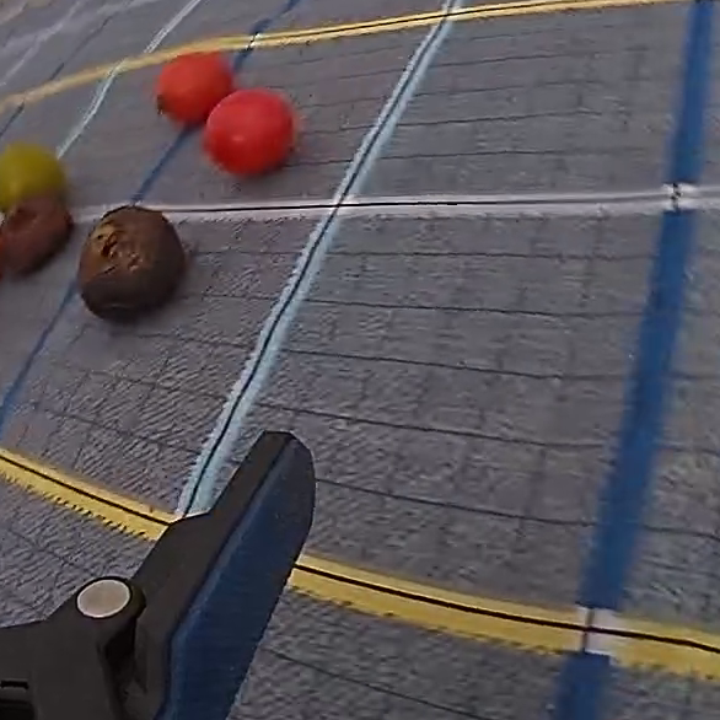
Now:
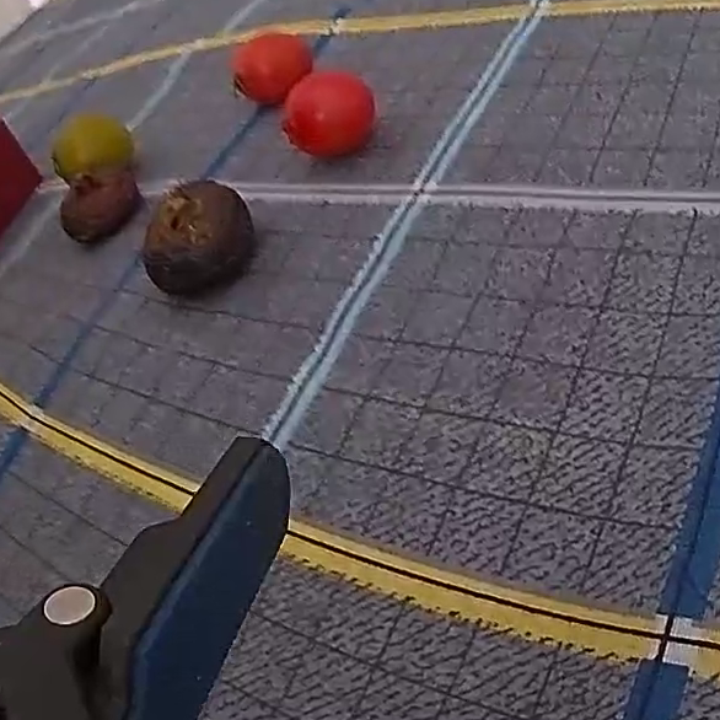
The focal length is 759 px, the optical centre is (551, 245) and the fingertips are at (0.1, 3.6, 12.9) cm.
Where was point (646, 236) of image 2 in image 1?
[557, 239]
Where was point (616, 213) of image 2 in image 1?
[527, 217]
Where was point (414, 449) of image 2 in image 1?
[344, 459]
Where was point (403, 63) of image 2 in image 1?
[320, 76]
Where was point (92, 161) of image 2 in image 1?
[25, 192]
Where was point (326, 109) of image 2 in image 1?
[246, 127]
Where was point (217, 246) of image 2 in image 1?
[148, 270]
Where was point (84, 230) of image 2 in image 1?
[20, 261]
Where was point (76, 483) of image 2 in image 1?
[31, 512]
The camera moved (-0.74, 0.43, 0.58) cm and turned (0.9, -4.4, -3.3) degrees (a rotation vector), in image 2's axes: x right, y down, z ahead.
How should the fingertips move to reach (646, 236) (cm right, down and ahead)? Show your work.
Same point in image 1: (557, 239)
Lens distortion: small
With the camera's turn undone = (557, 239) rotated by (-0.9, 4.4, 3.3) degrees = (615, 253)
Parallax in x = 615 - 646 = -31 px
Pixels from centre = 615 - 551 = 64 px
Depth = (focal length * move right - pixels from centre * move ahead) / parallax = (759 * (-0.74) - 64 * 0.58) / (-31) = (-561.66 - 37.12) / (-31) = -598.78 / (-31) = 19.3 cm
Right of the camera = (x - centre x) * depth / focal length = (646 - 551) * 19.3 / 759 = 2.4 cm
Down from the camera = (y - centre y) * depth / focal length = (236 - 245) * 19.3 / 759 = -0.2 cm
From the fingertips = (right, down, depth) - fingertips = (2.4, -0.2, 19.3) - (0.1, 3.6, 12.9) = (2.3, -3.8, 6.4) cm
Would the fingertips close on that exact spot? no
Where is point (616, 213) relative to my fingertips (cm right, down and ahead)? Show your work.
Same point in image 1: (527, 217)
Lens distortion: small
With the camera's turn undone = (527, 217) rotated by (-0.9, 4.4, 3.3) degrees = (587, 229)
Parallax in x = 587 - 616 = -29 px
Pixels from centre = 587 - 551 = 36 px
Depth = (focal length * move right - pixels from centre * move ahead) / parallax = (759 * (-0.74) - 36 * 0.58) / (-29) = (-561.66 - 20.88) / (-29) = -582.54 / (-29) = 20.1 cm
Right of the camera = (x - centre x) * depth / focal length = (616 - 551) * 20.1 / 759 = 1.7 cm
Down from the camera = (y - centre y) * depth / focal length = (213 - 245) * 20.1 / 759 = -0.8 cm
From the fingertips = (right, down, depth) - fingertips = (1.7, -0.8, 20.1) - (0.1, 3.6, 12.9) = (1.6, -4.4, 7.2) cm
Would the fingertips close on that exact spot? no
